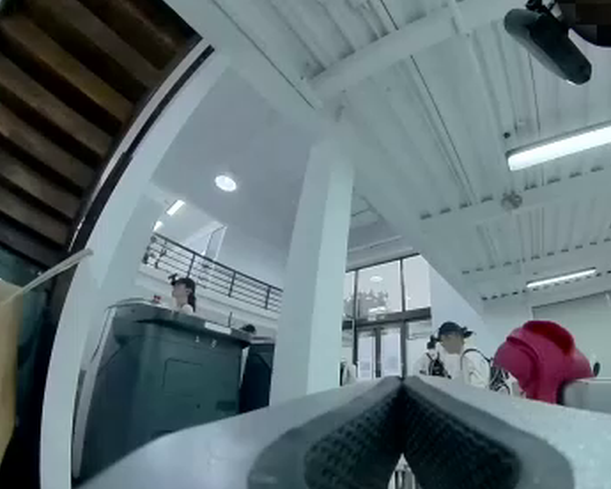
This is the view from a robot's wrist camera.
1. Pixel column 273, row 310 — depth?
I'd say 608.7 cm.
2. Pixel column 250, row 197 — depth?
I'd say 458.6 cm.
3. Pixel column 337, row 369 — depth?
I'd say 119.8 cm.
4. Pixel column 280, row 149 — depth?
I'd say 357.9 cm.
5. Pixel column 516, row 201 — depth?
I'd say 177.1 cm.
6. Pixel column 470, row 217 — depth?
I'd say 240.7 cm.
